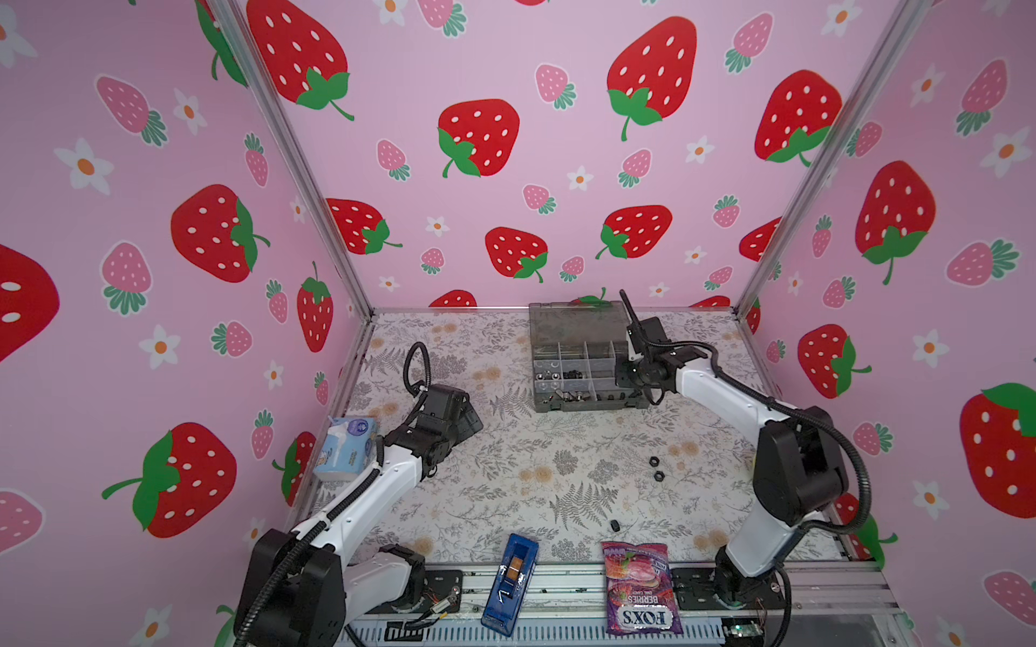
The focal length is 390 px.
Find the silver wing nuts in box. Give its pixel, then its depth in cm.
(567, 397), 102.0 cm
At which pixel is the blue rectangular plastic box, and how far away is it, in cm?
(516, 568), 71.6 cm
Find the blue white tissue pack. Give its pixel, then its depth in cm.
(343, 451), 86.7 cm
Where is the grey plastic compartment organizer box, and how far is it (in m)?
(559, 334), 1.170 m
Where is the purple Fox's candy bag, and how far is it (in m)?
(638, 588), 0.735 m
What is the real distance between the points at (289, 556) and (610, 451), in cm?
69.4
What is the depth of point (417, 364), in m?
1.109
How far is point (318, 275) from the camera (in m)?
1.006
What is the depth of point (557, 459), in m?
0.929
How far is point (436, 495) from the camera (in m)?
0.878
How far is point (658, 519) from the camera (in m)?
0.844
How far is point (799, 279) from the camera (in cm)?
101.7
